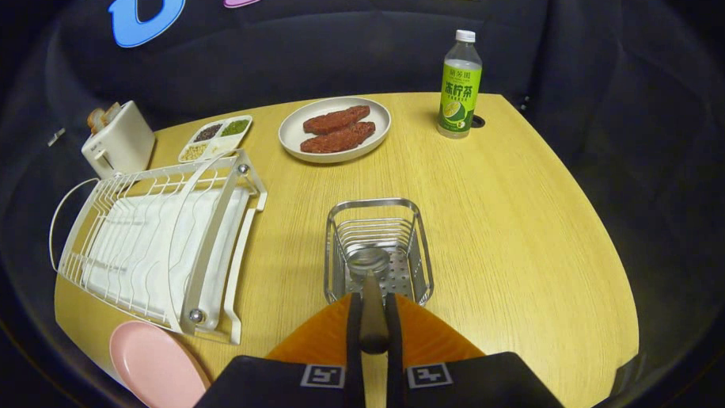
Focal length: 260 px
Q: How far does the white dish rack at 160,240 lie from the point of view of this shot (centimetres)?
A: about 30.1 centimetres
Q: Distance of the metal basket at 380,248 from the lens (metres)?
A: about 0.263 metres
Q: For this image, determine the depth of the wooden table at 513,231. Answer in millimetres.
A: about 287 millimetres
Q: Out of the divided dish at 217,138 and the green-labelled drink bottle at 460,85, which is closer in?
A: the green-labelled drink bottle
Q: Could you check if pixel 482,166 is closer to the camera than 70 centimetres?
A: yes
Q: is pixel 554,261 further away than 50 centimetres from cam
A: no
